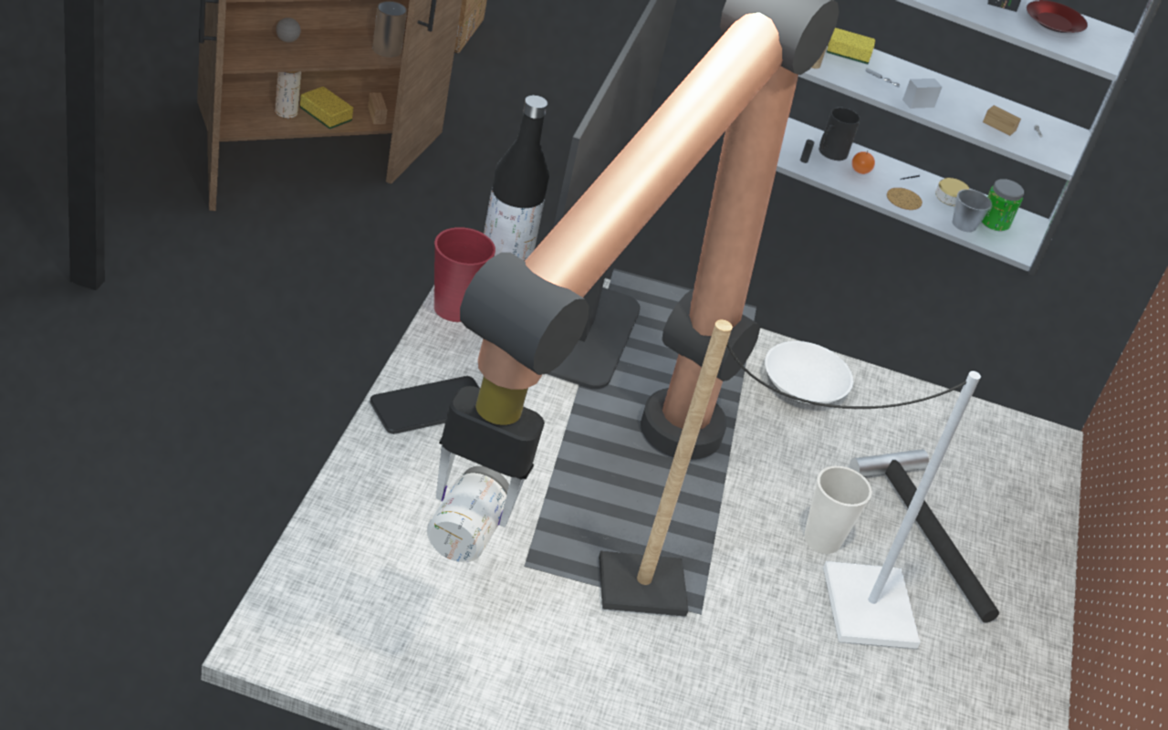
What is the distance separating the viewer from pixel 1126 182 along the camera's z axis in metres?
4.449

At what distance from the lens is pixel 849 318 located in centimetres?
373.4

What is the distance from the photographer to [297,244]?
11.691 feet

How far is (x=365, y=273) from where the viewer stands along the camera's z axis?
353.0 cm

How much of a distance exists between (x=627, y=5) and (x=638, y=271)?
1263mm

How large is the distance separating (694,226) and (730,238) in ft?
6.508

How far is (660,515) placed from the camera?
188.6 cm

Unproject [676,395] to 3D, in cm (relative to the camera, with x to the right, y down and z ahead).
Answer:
(12.2, 4.0, 213.4)

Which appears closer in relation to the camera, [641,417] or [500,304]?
[500,304]

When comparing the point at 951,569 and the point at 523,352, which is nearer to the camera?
the point at 523,352

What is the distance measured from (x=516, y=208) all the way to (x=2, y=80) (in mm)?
2058

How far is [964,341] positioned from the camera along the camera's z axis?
375.0 centimetres

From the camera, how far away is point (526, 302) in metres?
1.546

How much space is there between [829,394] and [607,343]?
326mm

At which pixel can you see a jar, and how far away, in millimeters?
(468, 515), 1708 millimeters

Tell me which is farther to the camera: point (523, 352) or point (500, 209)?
point (500, 209)

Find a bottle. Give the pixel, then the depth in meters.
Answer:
[519, 187], 2.247 meters

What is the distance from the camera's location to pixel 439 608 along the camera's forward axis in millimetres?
1894

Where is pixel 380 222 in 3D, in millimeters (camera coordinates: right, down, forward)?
(-461, -323, 3679)
